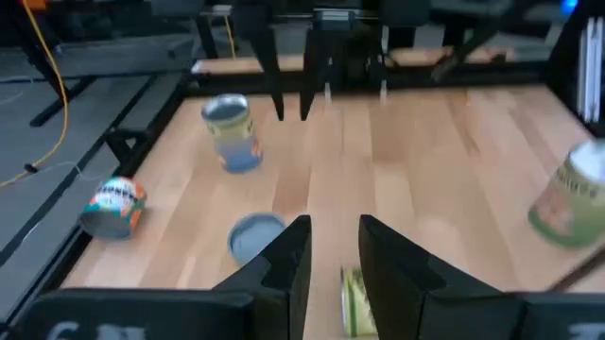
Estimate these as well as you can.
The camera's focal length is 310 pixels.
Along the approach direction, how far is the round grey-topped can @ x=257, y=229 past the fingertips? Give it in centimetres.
It's 20.0 cm.
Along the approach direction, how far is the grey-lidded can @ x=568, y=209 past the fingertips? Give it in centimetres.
It's 18.6 cm.
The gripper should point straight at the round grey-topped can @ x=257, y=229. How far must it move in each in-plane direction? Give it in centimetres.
About 6.3 cm to the left and 11.9 cm down.
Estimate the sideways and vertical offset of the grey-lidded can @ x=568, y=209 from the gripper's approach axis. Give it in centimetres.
Aligning the claw with the grey-lidded can @ x=568, y=209 in the gripper's frame takes 26.1 cm to the right and 8.6 cm down.
